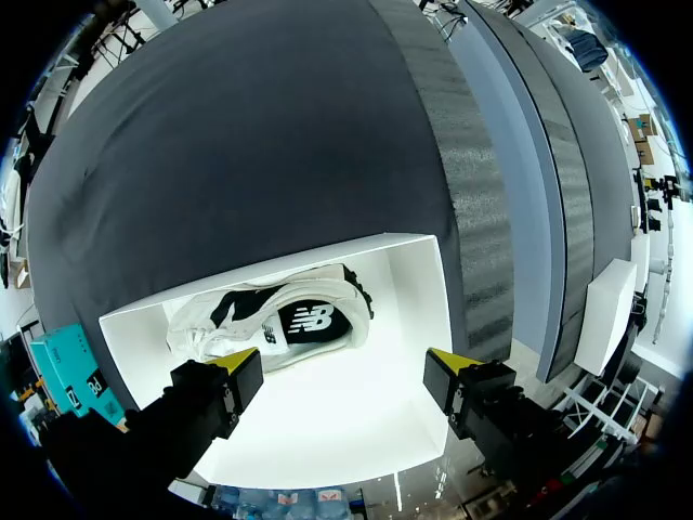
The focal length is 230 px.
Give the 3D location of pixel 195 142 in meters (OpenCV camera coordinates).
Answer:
(-0.227, -0.187, 0.256)

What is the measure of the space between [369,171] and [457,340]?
0.31 metres

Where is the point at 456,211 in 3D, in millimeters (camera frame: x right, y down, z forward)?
(170, -82, 312)

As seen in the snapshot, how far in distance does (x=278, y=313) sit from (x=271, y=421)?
255 millimetres

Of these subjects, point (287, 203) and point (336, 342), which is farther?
point (287, 203)

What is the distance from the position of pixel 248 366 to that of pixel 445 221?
1.031 ft

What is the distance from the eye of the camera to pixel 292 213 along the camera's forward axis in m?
0.29

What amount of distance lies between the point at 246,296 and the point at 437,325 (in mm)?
202

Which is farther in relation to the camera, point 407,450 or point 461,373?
point 407,450

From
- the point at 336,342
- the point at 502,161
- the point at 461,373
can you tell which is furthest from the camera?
the point at 502,161

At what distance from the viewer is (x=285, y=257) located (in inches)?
10.76

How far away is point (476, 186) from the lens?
0.31 meters

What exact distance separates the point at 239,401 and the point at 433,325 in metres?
0.18

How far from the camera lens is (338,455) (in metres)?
0.26

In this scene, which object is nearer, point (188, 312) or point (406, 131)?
point (188, 312)

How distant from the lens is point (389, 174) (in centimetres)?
29.4

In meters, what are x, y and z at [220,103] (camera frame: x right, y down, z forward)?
(-0.193, -0.252, 0.250)

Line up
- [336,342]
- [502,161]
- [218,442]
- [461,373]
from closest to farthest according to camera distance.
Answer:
[461,373]
[336,342]
[218,442]
[502,161]

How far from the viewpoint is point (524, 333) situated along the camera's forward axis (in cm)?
53.5

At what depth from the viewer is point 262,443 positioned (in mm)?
304

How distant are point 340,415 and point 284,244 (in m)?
0.30

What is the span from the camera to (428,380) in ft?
0.33

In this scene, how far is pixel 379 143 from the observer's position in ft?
0.94
